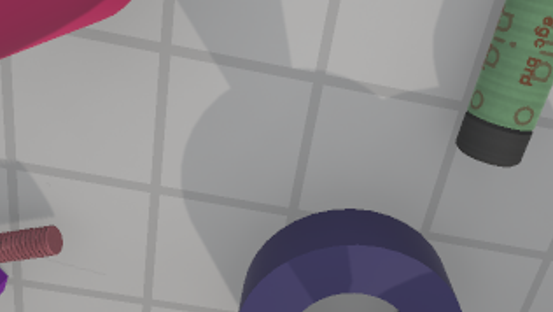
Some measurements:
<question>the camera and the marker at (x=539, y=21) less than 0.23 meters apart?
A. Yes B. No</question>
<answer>A. Yes</answer>
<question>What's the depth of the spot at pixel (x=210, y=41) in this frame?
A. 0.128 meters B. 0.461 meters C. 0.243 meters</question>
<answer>A. 0.128 meters</answer>
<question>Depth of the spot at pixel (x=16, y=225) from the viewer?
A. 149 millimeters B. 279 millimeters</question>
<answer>A. 149 millimeters</answer>
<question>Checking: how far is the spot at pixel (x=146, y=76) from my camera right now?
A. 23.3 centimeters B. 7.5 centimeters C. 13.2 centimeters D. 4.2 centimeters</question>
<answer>C. 13.2 centimeters</answer>
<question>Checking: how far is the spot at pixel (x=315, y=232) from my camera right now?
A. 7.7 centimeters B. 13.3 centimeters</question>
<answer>B. 13.3 centimeters</answer>
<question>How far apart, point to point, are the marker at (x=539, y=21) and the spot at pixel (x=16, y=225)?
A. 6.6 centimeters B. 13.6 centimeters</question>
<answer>B. 13.6 centimeters</answer>
